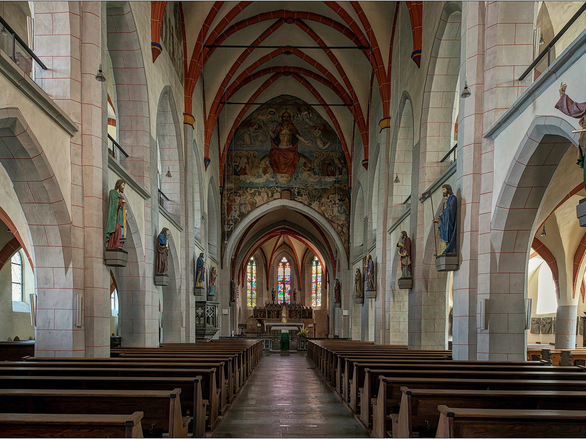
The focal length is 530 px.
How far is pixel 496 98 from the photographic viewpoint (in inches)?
358

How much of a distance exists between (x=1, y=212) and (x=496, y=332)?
9.88 m

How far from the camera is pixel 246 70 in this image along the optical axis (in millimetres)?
22653

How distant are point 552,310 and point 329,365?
14.1 m

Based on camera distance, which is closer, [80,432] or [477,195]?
[80,432]

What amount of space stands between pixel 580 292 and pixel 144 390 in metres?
19.0

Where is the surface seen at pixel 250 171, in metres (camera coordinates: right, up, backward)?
(-2.23, 2.49, -27.44)

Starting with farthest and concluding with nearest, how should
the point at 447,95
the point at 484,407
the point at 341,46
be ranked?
the point at 341,46, the point at 447,95, the point at 484,407

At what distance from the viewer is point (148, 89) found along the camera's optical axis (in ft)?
42.1

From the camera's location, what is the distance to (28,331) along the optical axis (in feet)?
51.6

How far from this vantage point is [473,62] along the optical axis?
9304 millimetres

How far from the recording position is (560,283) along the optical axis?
60.1 feet

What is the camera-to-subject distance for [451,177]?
11204 mm

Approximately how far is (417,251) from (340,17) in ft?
33.0

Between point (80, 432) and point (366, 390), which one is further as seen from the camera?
point (366, 390)

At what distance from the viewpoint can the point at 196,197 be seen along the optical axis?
21.6 metres

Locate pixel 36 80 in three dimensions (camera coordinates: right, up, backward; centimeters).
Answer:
(-435, 236, -885)

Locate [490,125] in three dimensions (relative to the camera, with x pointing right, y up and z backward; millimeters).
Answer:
(3309, 1572, -9094)

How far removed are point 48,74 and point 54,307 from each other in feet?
12.8

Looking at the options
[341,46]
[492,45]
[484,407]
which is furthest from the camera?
[341,46]

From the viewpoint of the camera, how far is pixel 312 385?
1169cm

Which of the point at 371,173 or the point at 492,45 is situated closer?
the point at 492,45

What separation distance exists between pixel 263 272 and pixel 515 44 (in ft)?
123
